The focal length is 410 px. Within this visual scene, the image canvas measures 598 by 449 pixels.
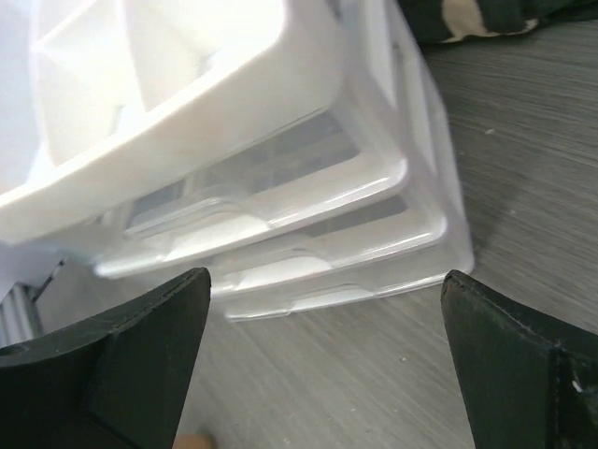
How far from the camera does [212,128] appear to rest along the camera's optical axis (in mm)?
152

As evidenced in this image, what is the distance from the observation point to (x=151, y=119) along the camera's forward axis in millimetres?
152

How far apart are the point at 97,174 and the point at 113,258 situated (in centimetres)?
11.7

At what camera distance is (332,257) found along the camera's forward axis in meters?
0.261

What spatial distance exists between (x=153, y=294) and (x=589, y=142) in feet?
0.983

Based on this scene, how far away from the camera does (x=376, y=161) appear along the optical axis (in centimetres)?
18.2

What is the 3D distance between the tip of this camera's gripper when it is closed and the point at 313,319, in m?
0.204

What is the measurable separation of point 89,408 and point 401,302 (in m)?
0.256

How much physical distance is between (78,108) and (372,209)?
0.164m

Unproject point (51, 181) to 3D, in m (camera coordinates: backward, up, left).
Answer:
(-0.189, 0.019, 0.110)

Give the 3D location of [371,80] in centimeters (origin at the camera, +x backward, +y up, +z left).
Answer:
(-16.4, 5.9, -3.0)

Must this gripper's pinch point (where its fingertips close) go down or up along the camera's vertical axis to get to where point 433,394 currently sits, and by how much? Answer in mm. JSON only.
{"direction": "down", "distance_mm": 95}

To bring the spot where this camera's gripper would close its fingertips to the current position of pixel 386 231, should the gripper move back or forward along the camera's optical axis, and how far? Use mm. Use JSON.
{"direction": "forward", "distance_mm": 92}

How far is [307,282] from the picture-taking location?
0.315 meters

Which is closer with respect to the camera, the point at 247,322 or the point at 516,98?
the point at 516,98

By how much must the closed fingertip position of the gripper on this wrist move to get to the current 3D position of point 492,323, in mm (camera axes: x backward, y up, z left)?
(51, -5, -40)

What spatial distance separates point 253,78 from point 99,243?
0.176 metres

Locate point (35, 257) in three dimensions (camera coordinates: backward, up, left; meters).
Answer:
(-0.713, -0.056, 0.443)

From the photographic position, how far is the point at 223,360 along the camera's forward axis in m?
0.383

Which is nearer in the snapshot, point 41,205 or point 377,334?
point 41,205

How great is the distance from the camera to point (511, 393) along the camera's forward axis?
8.8 cm

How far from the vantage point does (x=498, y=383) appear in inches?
3.72

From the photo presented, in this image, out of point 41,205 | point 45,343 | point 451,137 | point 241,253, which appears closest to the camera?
point 45,343

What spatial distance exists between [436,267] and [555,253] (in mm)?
78

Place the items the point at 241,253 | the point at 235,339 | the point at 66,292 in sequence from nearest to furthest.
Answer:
the point at 241,253 < the point at 235,339 < the point at 66,292

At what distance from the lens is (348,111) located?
0.508 ft

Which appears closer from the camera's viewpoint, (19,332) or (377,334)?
(377,334)
